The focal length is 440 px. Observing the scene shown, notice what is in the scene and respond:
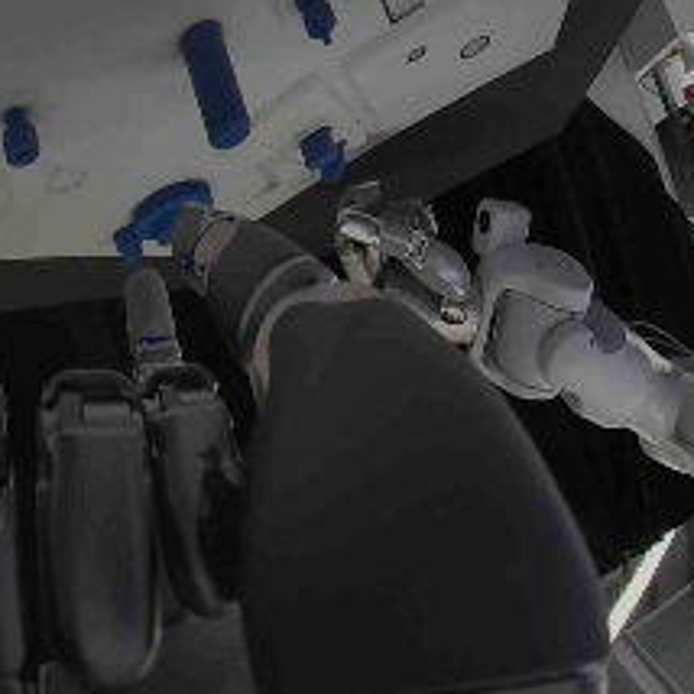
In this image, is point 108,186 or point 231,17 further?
point 108,186

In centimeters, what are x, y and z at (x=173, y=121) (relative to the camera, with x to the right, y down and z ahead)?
(-8.4, -9.2, 19.6)

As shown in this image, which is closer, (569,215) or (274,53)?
(274,53)

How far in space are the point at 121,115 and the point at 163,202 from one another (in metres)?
0.112

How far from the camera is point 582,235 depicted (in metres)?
1.432

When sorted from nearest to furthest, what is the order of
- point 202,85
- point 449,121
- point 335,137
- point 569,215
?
point 202,85
point 335,137
point 449,121
point 569,215

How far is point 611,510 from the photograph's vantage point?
1438 mm

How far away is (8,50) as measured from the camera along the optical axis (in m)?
0.091

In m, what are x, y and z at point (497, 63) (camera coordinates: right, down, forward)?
(0.127, -0.179, 0.318)

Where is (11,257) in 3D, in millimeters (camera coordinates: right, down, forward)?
(-220, -49, 229)

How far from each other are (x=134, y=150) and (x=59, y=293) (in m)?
0.214

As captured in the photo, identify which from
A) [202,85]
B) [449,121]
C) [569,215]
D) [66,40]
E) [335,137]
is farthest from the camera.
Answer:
[569,215]

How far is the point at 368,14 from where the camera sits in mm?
200

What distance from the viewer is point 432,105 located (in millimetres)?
353

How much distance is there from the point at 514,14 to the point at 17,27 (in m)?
0.278

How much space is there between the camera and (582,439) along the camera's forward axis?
1454 millimetres

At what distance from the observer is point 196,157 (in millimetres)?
251

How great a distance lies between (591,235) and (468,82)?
4.525 ft

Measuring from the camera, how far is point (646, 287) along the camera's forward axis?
1423mm

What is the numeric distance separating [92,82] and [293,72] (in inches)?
4.67

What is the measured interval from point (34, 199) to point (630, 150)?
72.25 inches

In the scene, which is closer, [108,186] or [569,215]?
[108,186]

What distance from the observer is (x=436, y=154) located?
0.520 meters
